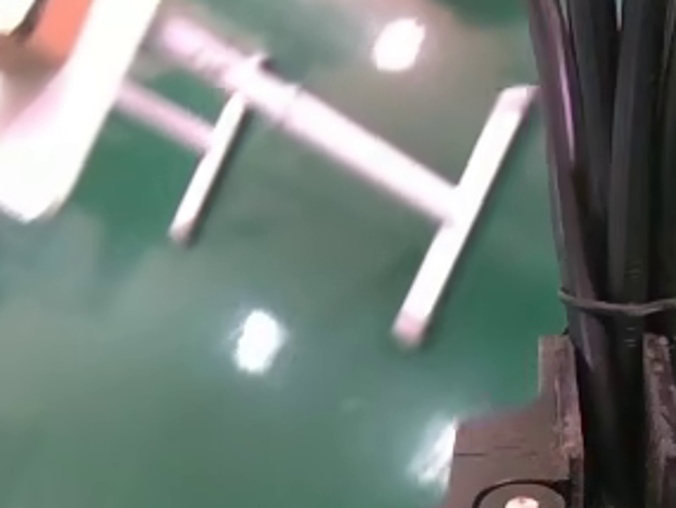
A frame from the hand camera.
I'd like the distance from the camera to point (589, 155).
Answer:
144 millimetres
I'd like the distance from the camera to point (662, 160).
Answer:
141 millimetres
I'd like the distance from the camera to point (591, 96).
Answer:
142 millimetres
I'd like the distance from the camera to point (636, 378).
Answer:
148 millimetres
